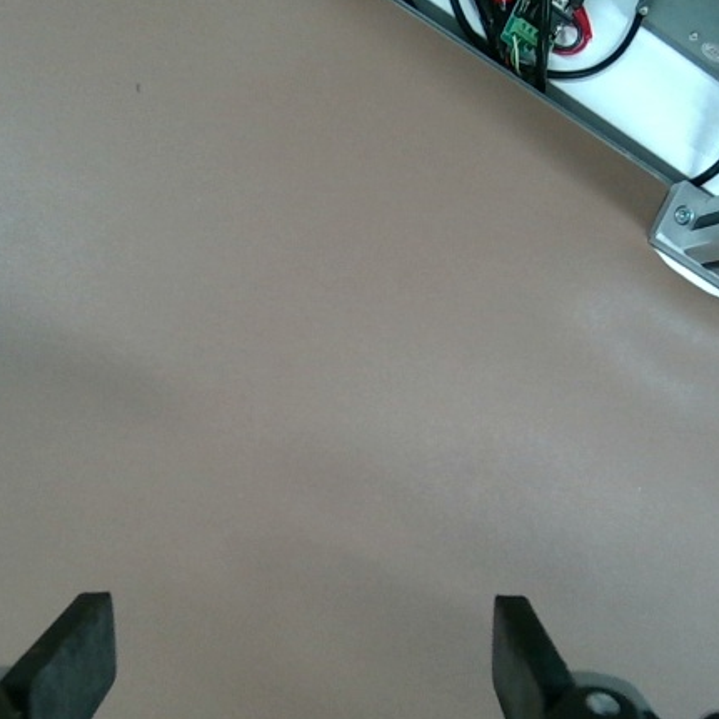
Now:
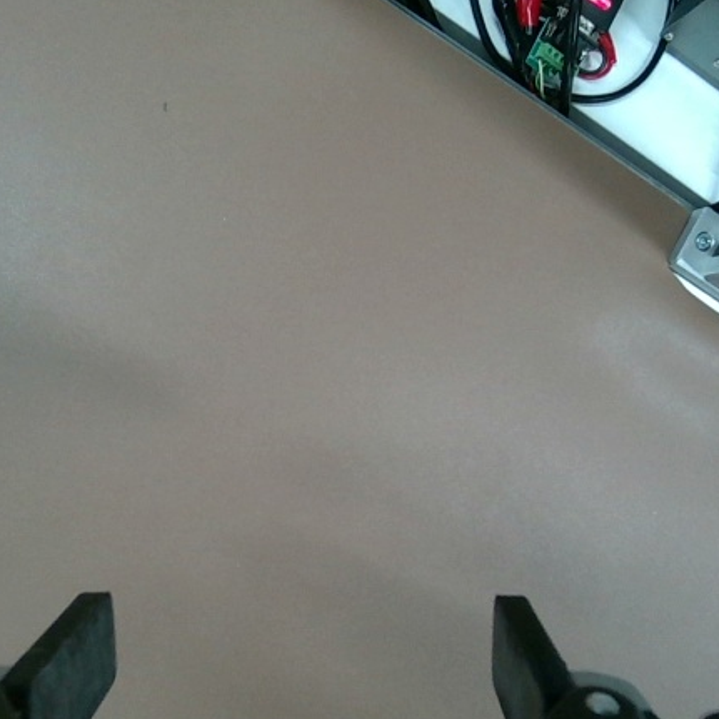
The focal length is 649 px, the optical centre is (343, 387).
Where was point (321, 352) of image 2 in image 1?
[300, 332]
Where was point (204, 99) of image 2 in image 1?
[177, 79]
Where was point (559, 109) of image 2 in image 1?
[536, 85]
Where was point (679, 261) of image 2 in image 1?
[659, 235]
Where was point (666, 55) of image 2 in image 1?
[642, 30]
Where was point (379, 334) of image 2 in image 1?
[358, 313]
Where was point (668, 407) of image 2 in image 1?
[651, 383]
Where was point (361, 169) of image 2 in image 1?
[336, 147]
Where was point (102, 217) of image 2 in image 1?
[77, 200]
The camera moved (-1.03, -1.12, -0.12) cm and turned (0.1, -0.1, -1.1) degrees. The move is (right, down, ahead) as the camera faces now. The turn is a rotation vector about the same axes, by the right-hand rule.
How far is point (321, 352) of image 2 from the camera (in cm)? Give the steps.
In image 1: (300, 332)
Lens distortion: small
Corrected for the turn = (300, 332) rotated by (-0.1, 0.1, 1.1) degrees = (302, 332)
Parallax in y = 332 − 352 = -20 px
Pixels from centre = 332 − 387 = -55 px
Depth = (focal length × move down − pixels from centre × move ahead) / parallax = (649 × (-1.12) − (-55) × (-0.12)) / (-20) = (-726.88 − 6.6) / (-20) = -733.48 / (-20) = 36.7 cm
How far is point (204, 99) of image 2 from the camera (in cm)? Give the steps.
In image 1: (177, 79)
Lens distortion: small
Corrected for the turn = (177, 79) rotated by (-0.1, 0.1, 1.1) degrees = (184, 77)
Parallax in y = 77 − 99 = -22 px
Pixels from centre = 77 − 387 = -310 px
Depth = (focal length × move down − pixels from centre × move ahead) / parallax = (649 × (-1.12) − (-310) × (-0.12)) / (-22) = (-726.88 − 37.2) / (-22) = -764.08 / (-22) = 34.7 cm
